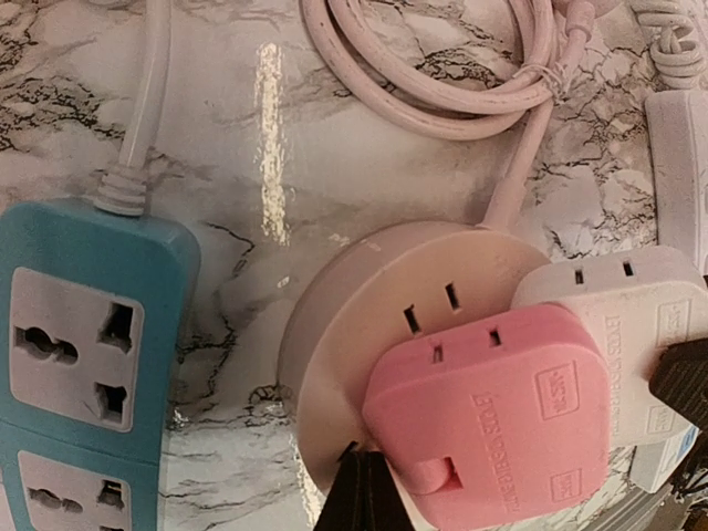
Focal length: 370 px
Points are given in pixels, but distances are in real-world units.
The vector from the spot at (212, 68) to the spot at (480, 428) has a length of 11.5 centimetres.
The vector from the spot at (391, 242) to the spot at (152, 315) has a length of 6.1 centimetres.
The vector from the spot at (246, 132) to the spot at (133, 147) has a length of 3.2 centimetres.
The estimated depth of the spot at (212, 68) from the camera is 9.0 centimetres.
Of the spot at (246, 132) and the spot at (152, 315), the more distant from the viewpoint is the spot at (246, 132).
